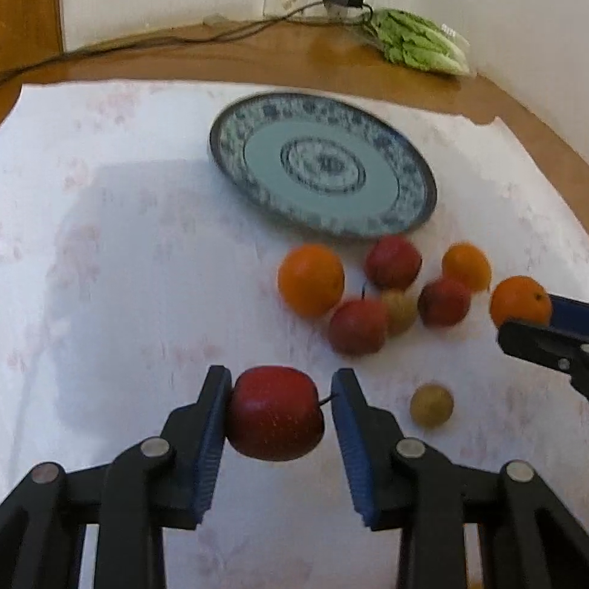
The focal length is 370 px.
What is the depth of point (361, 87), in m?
0.406
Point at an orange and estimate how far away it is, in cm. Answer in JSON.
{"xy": [311, 271], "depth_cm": 18.1}
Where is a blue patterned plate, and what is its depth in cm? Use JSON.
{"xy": [311, 159], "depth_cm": 27.3}
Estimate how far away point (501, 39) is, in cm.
53.8
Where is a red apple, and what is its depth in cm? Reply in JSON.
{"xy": [274, 418], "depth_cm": 10.2}
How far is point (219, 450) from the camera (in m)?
0.095
